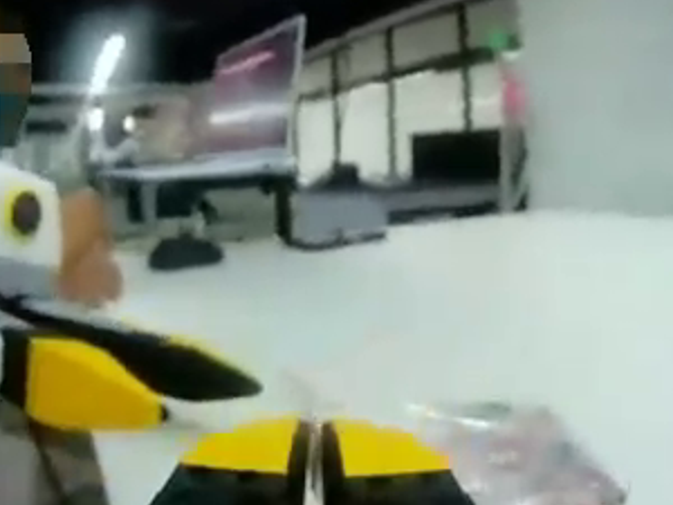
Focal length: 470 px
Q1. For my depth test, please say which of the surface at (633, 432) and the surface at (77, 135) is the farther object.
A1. the surface at (77, 135)

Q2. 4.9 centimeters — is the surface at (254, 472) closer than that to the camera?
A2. nope

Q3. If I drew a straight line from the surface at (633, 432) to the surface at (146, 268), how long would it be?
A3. roughly 53.8 centimeters

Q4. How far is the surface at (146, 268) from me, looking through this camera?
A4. roughly 56.2 centimeters

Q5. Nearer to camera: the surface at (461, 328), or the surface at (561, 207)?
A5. the surface at (461, 328)

